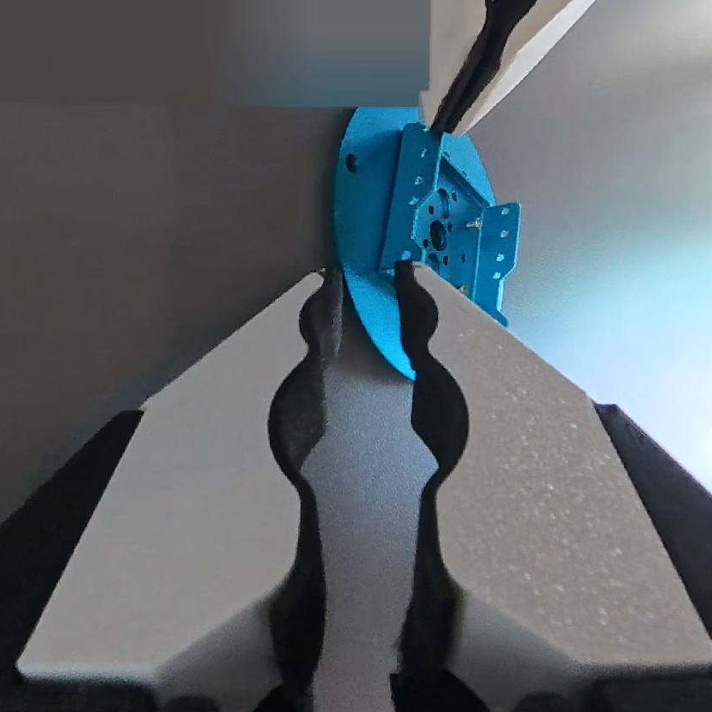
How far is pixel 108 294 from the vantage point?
114 millimetres

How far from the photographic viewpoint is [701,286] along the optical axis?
404 millimetres

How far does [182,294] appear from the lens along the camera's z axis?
4.95 inches

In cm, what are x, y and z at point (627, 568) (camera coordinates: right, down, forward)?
(2.9, 2.2, 7.3)

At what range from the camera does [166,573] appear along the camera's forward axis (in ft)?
0.244

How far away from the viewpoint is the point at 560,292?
9.88 inches

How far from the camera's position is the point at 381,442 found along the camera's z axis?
6.58 inches

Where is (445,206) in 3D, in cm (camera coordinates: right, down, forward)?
(2.3, -4.0, 17.8)

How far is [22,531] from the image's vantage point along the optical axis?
8.0 cm

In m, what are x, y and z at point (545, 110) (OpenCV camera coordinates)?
(0.069, -0.090, 0.246)

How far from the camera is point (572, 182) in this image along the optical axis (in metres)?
0.262

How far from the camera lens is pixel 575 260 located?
262mm
